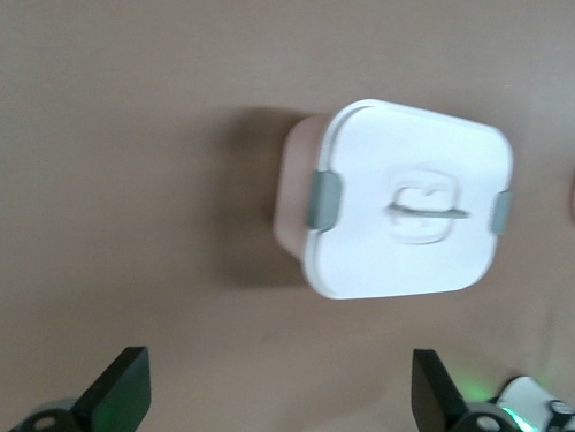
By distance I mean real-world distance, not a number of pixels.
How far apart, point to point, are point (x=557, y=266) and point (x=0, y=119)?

111.7 cm.

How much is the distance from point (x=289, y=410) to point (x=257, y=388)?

8.1 cm.

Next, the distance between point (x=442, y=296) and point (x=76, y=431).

82.9 cm.

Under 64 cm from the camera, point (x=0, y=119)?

Yes.

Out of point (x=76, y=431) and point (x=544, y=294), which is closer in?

Point (x=76, y=431).

